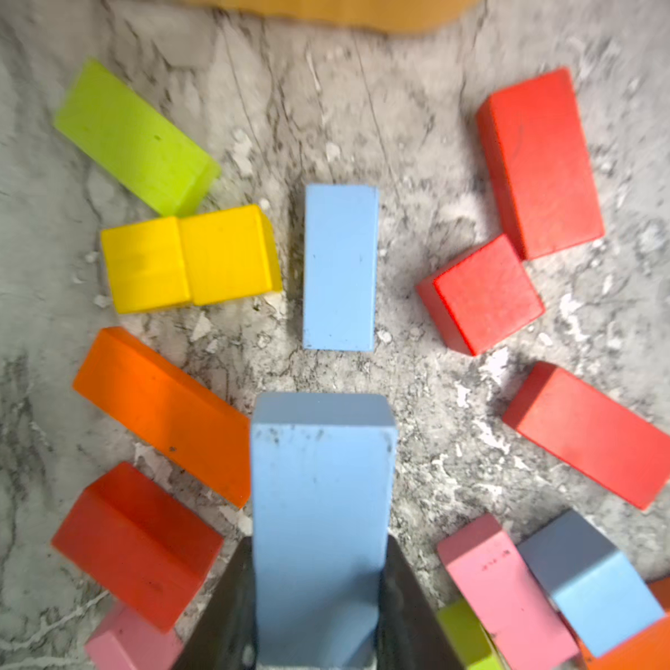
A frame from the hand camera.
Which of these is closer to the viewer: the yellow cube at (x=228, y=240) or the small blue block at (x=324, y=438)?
The small blue block is closest.
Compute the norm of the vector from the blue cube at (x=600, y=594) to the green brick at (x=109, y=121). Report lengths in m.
They're about 0.245 metres apart.
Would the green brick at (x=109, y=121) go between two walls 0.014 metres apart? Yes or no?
no
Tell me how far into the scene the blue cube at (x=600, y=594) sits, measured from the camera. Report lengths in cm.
Roughly 13.6 centimetres from the viewpoint.
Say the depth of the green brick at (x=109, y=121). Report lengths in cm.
It's 14.2 centimetres away.
